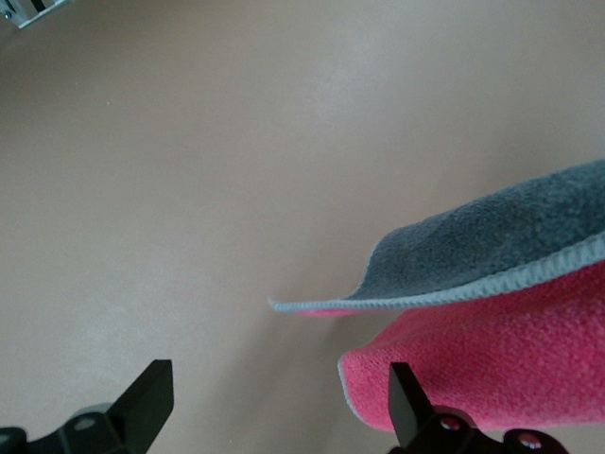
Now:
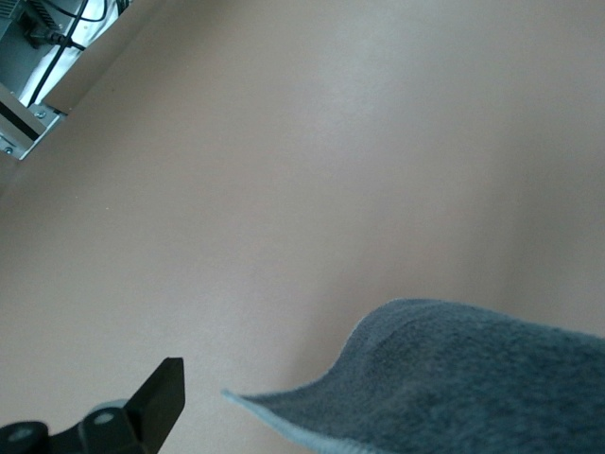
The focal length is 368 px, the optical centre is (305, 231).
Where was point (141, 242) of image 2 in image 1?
[139, 145]
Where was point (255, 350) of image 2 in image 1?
[236, 273]
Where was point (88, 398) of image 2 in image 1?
[56, 286]
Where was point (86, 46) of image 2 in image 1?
out of view
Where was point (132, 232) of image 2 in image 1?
[131, 133]
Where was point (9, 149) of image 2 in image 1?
[8, 14]
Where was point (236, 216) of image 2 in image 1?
[240, 142]
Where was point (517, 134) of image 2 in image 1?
[510, 134]
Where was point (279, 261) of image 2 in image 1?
[274, 195]
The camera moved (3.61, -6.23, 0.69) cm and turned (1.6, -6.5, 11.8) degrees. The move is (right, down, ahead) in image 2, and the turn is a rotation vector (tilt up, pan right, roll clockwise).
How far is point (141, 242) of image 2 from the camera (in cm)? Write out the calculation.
In image 1: (139, 145)
Lens distortion: small
Corrected for the turn = (139, 145) rotated by (-1.6, 6.5, -11.8) degrees = (175, 189)
Parallax in y = 189 - 242 = -53 px
Pixels from centre = 189 - 231 = -42 px
Depth = (focal length * move down - pixels from centre * move ahead) / parallax = (368 * (-6.23) - (-42) * 0.69) / (-53) = (-2292.64 - (-28.98)) / (-53) = -2263.66 / (-53) = 42.7 cm
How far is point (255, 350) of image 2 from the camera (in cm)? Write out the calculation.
In image 1: (236, 273)
Lens distortion: small
Corrected for the turn = (236, 273) rotated by (-1.6, 6.5, -11.8) degrees = (289, 292)
Parallax in y = 292 - 350 = -58 px
Pixels from centre = 292 - 231 = 61 px
Depth = (focal length * move down - pixels from centre * move ahead) / parallax = (368 * (-6.23) - 61 * 0.69) / (-58) = (-2292.64 - 42.09) / (-58) = -2334.73 / (-58) = 40.3 cm
